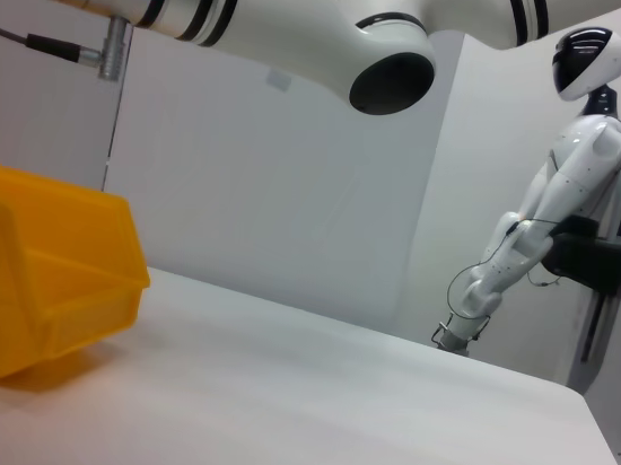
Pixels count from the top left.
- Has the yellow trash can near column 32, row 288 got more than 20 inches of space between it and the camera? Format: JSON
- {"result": false}
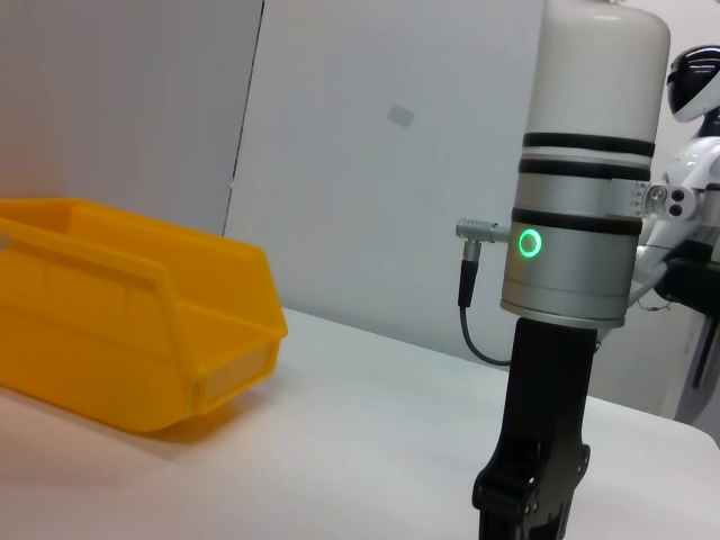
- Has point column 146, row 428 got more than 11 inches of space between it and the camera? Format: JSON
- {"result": true}
